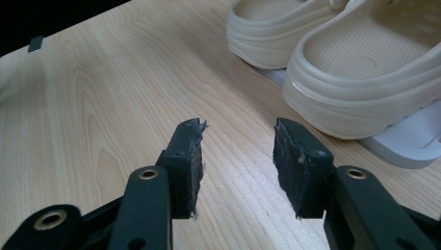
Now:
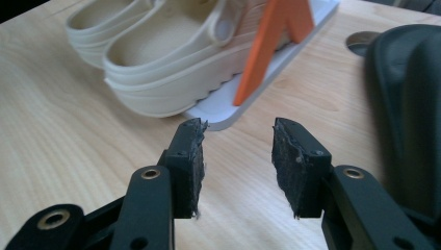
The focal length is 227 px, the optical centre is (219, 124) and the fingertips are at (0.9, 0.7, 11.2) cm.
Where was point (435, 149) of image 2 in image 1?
out of view
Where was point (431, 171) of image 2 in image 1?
out of view
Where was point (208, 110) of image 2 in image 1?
[401, 142]
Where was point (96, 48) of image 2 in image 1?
[260, 43]
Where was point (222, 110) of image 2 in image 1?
[422, 146]
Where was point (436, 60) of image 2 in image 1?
out of view
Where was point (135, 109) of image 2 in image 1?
[318, 124]
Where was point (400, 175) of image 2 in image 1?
out of view
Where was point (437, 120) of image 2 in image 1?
out of view
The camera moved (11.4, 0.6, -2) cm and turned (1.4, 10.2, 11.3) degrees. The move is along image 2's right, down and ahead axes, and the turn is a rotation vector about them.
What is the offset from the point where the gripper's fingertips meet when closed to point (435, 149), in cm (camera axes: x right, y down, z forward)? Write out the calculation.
Same point in image 1: out of view, so can't triangulate
Depth ≈ 11.9 cm
Right of the camera = (x − centre x) × depth / focal length = (435 − 219) × 11.9 / 227 = 11.3 cm
Down from the camera = (y − centre y) × depth / focal length = (149 − 124) × 11.9 / 227 = 1.3 cm
Offset = (right, down, depth) − fingertips = (11.3, 1.3, 11.9) − (0.9, 0.7, 11.2) = (10.4, 0.6, 0.7) cm
Between the fingers? no
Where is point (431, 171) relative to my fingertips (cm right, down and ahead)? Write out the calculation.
Same point in image 1: out of view, so can't triangulate
Depth ≈ 11.8 cm
Right of the camera = (x − centre x) × depth / focal length = (431 − 219) × 11.8 / 227 = 11.0 cm
Down from the camera = (y − centre y) × depth / focal length = (171 − 124) × 11.8 / 227 = 2.4 cm
Offset = (right, down, depth) − fingertips = (11.0, 2.4, 11.8) − (0.9, 0.7, 11.2) = (10.1, 1.7, 0.6) cm
Between the fingers? no
